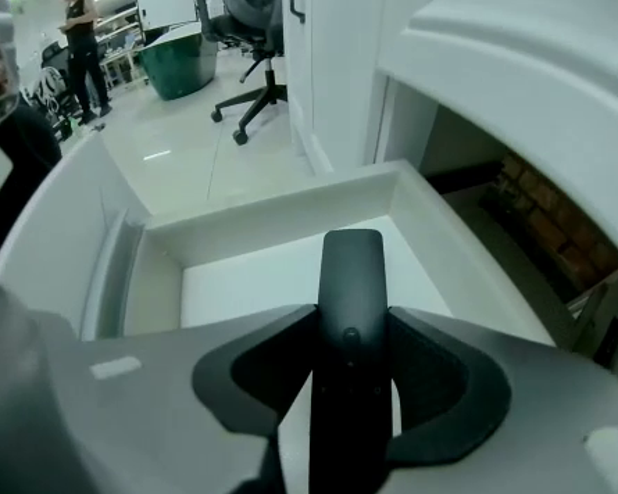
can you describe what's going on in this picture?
a gripper is reaching over an open, empty white drawer in a piece of white furniture. behind it there's a room with a shiny pale floor, an office chair and a dark green container. someone in dark clothes is standing in the far background.
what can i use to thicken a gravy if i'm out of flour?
cornstarch mixed with cold water
How far does the open drawer near (259, 203) sit from the spot at pixel (400, 161)?
Straight line: 12.7 centimeters.
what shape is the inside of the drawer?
it's rectangular, like a shallow box.
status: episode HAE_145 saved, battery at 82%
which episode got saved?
the saved episode is HAE_145.
